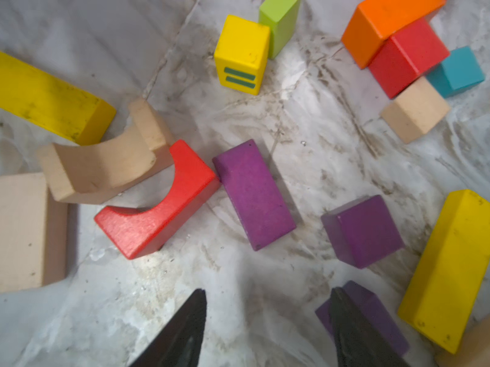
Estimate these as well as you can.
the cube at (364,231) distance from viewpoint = 11.1 cm
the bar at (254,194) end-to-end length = 5.8 cm
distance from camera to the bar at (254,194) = 12.5 cm
